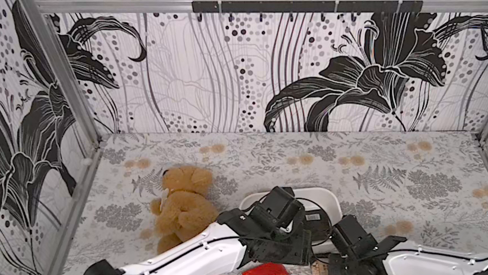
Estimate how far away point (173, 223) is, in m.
0.91
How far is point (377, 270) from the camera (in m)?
0.68
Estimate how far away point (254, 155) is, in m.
1.19
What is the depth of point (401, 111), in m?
1.21
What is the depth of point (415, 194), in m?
1.10
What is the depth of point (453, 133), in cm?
125.4
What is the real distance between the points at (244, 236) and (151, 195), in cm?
57.4
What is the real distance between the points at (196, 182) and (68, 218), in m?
0.40
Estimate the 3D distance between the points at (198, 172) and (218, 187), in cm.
11.7
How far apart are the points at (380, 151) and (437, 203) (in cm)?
21.8
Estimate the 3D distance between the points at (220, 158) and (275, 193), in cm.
54.2
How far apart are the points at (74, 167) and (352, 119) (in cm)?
82.5
